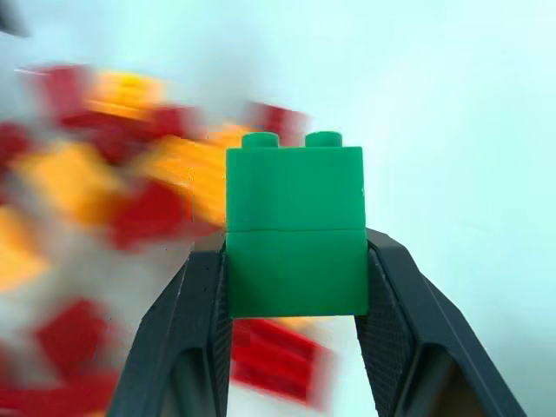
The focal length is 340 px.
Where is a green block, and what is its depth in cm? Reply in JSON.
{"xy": [284, 274], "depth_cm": 7.9}
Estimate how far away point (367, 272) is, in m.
0.08
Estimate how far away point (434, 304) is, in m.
0.06
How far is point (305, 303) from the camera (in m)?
0.08
